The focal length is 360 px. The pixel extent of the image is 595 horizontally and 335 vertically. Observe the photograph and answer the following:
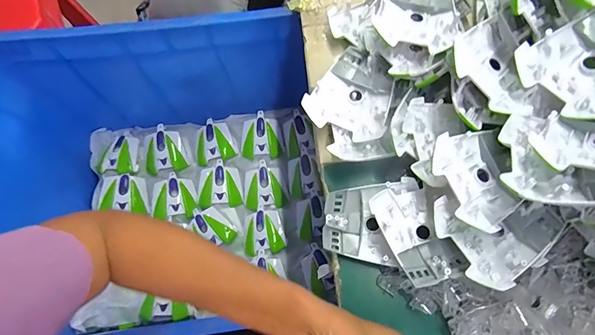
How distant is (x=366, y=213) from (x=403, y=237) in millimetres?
51

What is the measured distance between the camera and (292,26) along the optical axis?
0.627 meters

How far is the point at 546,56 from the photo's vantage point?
1.110 ft

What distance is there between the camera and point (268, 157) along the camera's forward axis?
838 mm

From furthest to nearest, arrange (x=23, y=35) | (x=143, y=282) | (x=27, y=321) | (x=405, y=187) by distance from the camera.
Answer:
1. (x=23, y=35)
2. (x=405, y=187)
3. (x=143, y=282)
4. (x=27, y=321)

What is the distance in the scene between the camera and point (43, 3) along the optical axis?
1.059 m

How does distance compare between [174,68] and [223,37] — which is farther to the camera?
[174,68]

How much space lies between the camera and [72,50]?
653mm

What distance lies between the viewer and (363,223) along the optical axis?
411mm

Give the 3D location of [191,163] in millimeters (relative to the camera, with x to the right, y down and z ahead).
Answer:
(-235, -7, 853)

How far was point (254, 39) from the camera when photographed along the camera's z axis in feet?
2.125

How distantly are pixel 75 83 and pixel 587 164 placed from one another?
80.8cm

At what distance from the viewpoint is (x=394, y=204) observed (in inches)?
15.52

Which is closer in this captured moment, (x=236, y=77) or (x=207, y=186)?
(x=236, y=77)

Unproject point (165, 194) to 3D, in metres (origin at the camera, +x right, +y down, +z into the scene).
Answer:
(-0.280, 0.062, 0.816)

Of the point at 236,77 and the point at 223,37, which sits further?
the point at 236,77

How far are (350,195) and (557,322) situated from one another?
24.1 centimetres

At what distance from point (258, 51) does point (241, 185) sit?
0.970ft

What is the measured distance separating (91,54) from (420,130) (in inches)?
22.31

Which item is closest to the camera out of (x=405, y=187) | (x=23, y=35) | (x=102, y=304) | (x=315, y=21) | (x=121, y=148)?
(x=405, y=187)

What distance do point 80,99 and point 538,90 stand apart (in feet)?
2.598

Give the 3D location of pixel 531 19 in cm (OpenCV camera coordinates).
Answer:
(23.7, -15.0, 35.2)

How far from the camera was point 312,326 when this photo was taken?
0.283 m
